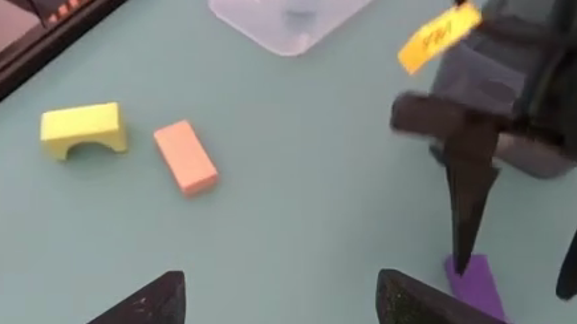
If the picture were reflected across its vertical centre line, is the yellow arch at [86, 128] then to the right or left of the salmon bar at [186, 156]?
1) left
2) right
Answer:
2
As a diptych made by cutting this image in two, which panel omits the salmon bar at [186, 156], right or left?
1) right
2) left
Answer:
1
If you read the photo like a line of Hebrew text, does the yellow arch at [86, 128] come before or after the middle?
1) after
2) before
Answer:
1
